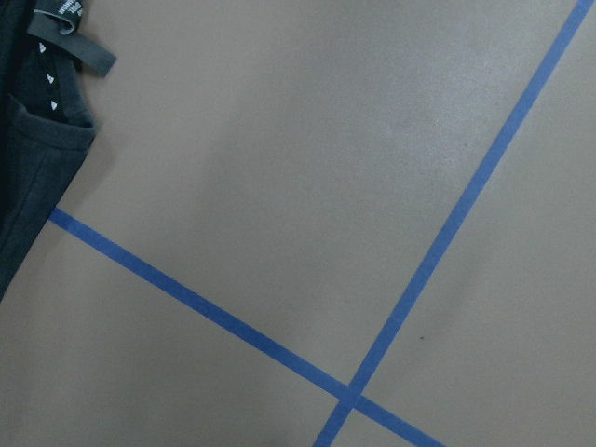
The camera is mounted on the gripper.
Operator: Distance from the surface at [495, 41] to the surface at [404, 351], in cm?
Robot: ~22.2 cm
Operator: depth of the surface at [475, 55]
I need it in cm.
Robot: ~29.8 cm
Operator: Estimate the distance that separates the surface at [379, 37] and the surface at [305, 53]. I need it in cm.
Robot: ~5.2 cm
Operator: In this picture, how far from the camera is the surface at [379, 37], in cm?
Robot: ~29.8 cm
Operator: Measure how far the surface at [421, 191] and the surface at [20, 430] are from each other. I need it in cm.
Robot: ~30.1 cm
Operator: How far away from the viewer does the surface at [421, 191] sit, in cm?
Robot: ~29.0 cm
